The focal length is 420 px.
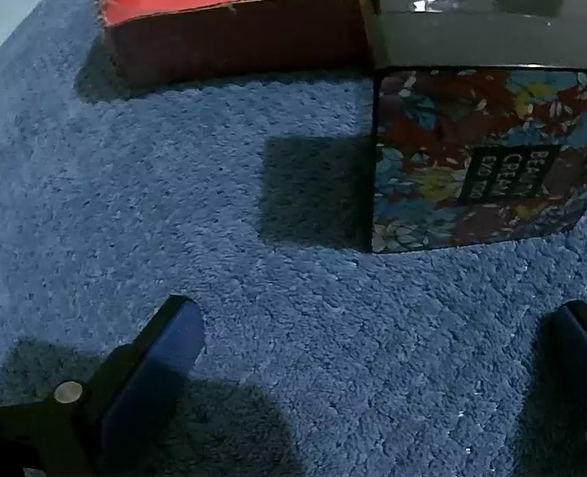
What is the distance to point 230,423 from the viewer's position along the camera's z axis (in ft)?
0.316

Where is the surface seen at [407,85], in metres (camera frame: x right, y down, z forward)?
(0.020, -0.027, 0.068)

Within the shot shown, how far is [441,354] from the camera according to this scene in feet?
0.327

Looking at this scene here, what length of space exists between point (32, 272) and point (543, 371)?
15.8 centimetres

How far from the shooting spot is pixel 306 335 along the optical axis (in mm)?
107

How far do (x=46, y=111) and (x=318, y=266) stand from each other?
159mm

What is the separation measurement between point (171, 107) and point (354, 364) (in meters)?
0.122

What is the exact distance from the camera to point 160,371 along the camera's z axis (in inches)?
3.55

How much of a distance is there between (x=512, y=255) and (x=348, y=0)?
99 mm

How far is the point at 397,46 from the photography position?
0.224ft

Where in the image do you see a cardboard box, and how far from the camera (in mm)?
(241,33), 144 mm

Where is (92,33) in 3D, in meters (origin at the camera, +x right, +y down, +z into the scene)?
(-0.129, -0.117, 0.216)

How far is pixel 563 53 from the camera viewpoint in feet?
0.210

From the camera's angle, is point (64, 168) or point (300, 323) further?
point (64, 168)

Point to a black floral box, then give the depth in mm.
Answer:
[487,129], 77 mm

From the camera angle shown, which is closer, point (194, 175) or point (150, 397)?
point (150, 397)

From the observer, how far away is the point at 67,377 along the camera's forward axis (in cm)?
10.5

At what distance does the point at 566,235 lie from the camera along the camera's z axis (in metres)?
0.112

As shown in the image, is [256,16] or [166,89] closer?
[256,16]
